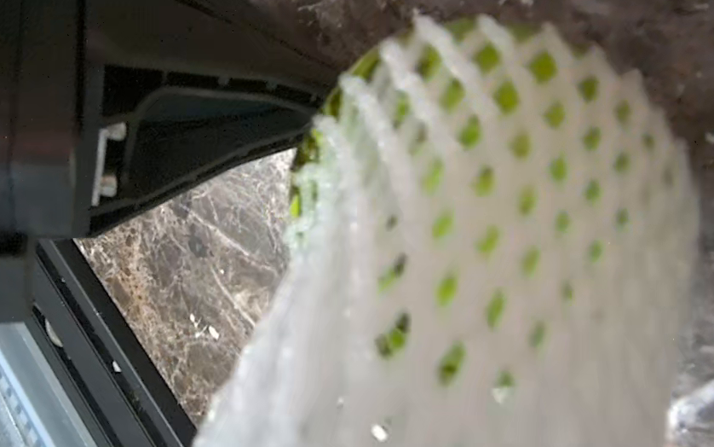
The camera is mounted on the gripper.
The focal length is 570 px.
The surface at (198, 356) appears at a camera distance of 233 millimetres.
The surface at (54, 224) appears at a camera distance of 88 millimetres.
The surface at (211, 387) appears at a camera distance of 234 millimetres.
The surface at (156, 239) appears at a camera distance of 229 millimetres.
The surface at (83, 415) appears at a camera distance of 281 millimetres.
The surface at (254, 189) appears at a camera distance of 201 millimetres.
